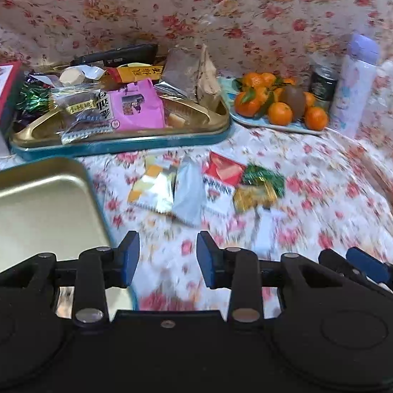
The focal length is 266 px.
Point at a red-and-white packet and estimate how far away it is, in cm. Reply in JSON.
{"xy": [221, 178], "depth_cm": 30.9}
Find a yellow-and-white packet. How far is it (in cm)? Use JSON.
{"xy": [150, 189], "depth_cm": 29.2}
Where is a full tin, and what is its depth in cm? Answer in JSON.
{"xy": [131, 137], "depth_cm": 32.2}
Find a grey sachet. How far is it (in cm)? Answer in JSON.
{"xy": [189, 196], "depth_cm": 27.8}
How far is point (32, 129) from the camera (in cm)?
29.8
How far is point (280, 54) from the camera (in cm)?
41.7
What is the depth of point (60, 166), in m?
0.290
